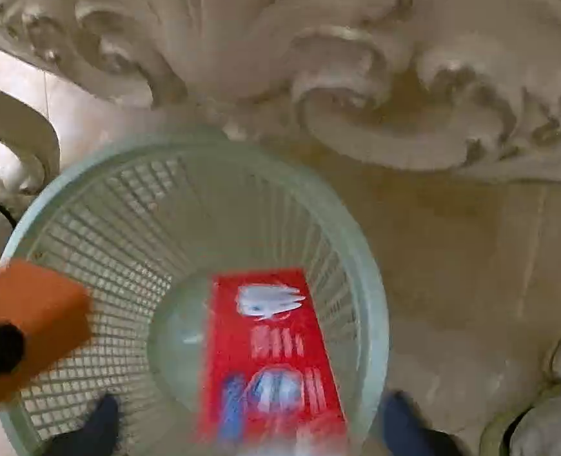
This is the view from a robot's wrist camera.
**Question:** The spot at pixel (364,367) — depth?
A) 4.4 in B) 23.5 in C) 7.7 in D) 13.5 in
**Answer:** C

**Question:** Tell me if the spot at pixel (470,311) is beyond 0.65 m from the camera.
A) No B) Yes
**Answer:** A

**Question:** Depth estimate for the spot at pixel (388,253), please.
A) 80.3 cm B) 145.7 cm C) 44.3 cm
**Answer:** C

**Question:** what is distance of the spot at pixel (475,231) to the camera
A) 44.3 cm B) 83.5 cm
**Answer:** A

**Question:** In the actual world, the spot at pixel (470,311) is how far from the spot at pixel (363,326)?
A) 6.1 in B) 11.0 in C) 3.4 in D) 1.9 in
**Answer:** B

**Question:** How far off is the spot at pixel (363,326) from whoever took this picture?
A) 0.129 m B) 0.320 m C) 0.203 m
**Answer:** C

